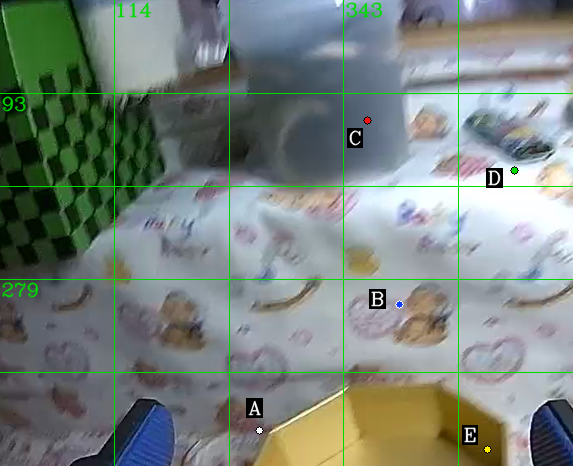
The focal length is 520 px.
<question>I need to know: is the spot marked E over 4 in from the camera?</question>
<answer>yes</answer>
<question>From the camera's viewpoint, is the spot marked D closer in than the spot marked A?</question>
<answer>yes</answer>
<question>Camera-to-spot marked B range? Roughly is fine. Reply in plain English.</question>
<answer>Somewhere near 10 in.</answer>
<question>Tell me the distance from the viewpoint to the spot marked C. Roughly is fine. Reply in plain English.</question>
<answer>10 in or so.</answer>
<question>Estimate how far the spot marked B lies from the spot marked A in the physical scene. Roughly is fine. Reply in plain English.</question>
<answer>About 5 in apart.</answer>
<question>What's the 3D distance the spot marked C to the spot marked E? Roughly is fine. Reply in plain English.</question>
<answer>It comes to 7 in.</answer>
